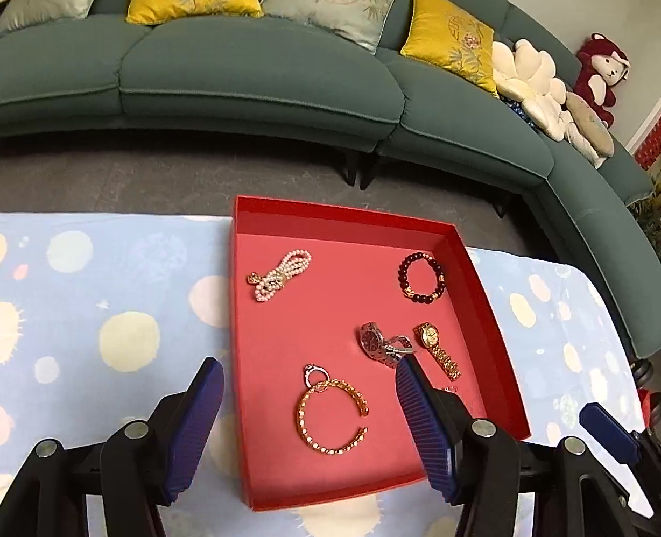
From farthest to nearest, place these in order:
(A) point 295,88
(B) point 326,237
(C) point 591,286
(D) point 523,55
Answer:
(D) point 523,55 → (A) point 295,88 → (C) point 591,286 → (B) point 326,237

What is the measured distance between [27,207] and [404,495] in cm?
104.7

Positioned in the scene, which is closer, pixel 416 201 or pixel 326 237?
pixel 326 237

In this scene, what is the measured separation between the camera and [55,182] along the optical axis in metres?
0.703

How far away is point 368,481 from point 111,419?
0.197 meters

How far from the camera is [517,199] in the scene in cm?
138.9

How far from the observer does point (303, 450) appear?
0.712 feet

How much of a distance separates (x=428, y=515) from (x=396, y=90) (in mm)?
893

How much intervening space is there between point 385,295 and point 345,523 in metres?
0.215

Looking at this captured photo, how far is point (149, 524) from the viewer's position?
4.2 cm

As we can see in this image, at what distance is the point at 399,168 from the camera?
1235 mm

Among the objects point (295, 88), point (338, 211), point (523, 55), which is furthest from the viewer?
point (523, 55)

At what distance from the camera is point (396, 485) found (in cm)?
18.2

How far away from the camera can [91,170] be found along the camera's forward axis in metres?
0.769

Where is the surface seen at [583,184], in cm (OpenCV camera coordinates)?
(95.0, -31.9, 95.4)

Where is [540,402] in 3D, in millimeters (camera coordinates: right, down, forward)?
(252, 155, 316)

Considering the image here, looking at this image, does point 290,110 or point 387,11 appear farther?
point 387,11

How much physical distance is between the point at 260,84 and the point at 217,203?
34.1cm

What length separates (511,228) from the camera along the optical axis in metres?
1.297

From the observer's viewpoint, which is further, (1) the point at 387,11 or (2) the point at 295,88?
(1) the point at 387,11

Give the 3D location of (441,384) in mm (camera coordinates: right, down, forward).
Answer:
(106, 108, 289)

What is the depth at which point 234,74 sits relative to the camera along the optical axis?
0.629m

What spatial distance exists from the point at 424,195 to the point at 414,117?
0.424 metres
